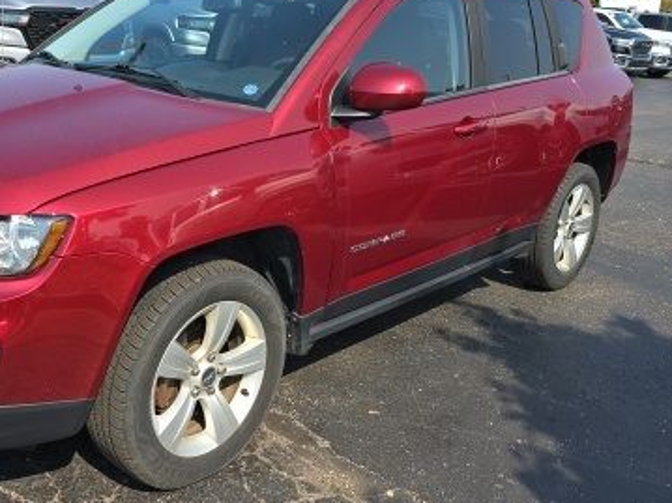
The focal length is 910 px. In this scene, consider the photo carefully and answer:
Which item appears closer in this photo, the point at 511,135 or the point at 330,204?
the point at 330,204

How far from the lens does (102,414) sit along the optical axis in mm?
2819

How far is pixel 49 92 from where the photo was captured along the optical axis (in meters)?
3.26

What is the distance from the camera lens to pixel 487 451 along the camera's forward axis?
144 inches

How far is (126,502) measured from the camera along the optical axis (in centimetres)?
303

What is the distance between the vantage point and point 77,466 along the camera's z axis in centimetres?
319

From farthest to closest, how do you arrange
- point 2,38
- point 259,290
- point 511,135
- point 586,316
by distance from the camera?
1. point 2,38
2. point 586,316
3. point 511,135
4. point 259,290

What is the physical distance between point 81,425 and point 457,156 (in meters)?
2.06

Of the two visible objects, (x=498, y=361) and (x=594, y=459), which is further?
(x=498, y=361)

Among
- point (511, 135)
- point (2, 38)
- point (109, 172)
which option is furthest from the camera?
point (2, 38)

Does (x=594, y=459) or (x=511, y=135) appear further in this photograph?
(x=511, y=135)

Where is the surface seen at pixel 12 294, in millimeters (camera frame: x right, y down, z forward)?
(-893, 121, 2444)

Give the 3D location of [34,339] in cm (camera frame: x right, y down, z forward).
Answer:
(-85, 25, 252)

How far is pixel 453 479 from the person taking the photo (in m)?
3.42

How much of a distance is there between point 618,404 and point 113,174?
2.60 meters

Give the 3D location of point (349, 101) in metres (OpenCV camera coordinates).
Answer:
(0.05, -0.56, 3.39)

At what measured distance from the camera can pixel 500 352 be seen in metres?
4.64

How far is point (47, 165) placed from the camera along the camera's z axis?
2.60 m

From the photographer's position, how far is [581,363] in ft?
15.1

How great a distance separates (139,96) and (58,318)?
1027mm

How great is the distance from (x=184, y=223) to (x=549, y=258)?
3.06 metres

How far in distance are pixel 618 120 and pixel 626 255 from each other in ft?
4.41

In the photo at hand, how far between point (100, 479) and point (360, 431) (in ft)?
3.49
